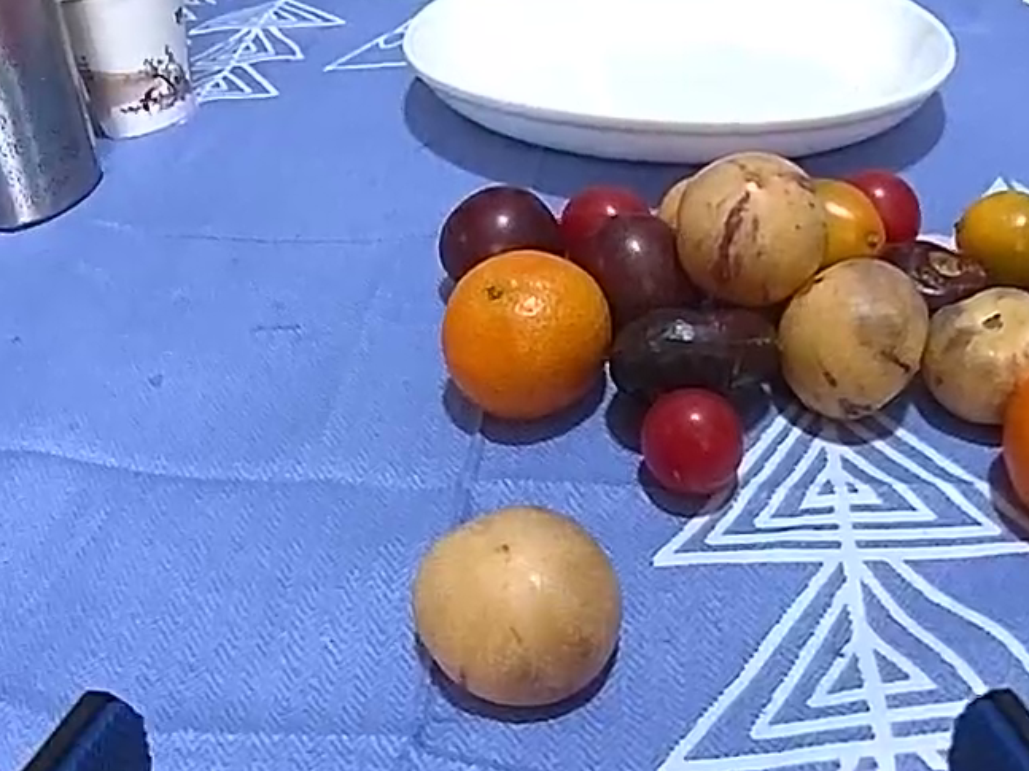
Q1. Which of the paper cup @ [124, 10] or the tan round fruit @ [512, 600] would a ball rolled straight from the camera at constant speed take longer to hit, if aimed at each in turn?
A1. the paper cup

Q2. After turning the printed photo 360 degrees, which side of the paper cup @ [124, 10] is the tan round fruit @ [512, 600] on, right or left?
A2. right

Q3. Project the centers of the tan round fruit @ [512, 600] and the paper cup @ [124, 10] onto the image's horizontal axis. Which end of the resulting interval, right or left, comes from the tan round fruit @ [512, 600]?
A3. right

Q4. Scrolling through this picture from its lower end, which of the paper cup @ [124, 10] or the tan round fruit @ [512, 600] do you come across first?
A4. the tan round fruit

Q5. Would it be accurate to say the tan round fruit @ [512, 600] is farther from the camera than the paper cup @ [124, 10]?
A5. no

